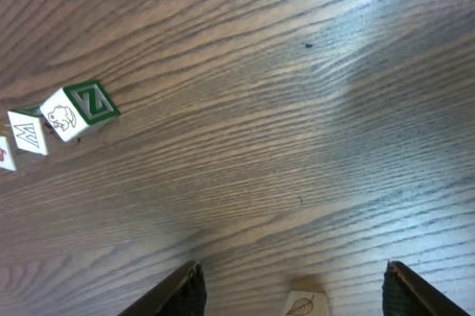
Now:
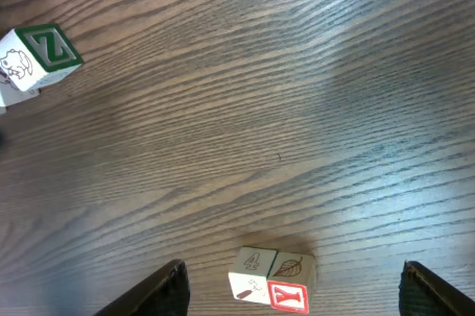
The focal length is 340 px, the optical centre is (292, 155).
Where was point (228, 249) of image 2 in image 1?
[249, 289]
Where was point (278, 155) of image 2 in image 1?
[299, 199]
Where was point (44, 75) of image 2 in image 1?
[85, 127]
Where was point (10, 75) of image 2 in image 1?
[56, 127]
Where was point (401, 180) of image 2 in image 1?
[420, 223]
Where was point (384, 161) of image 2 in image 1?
[403, 204]
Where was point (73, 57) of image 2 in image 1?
[111, 110]
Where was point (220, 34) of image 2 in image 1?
[246, 89]
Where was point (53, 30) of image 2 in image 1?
[95, 86]
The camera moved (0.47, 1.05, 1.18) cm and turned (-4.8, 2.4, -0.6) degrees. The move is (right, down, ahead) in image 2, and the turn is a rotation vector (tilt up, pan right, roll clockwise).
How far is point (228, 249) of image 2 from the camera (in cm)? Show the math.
In image 1: (249, 289)
Lens distortion: small
Without the rotation = (249, 289) rotated by (4.8, -2.4, 0.6) degrees = (235, 257)
Disparity in y = 257 - 249 = 8 px, too small to triangulate
Estimated depth: about 28.5 cm
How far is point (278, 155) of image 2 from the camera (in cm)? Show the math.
In image 1: (299, 199)
Lens distortion: small
Without the rotation = (299, 199) rotated by (4.8, -2.4, 0.6) degrees = (284, 170)
Disparity in y = 170 - 155 = 15 px
Pixels from centre = 170 - 155 = 15 px
Depth = (focal length * move down - pixels from centre * move ahead) / disparity = (340 * 1.05 - 15 * 1.18) / 15 = (357 - 17.7) / 15 = 339.3 / 15 = 22.6 cm
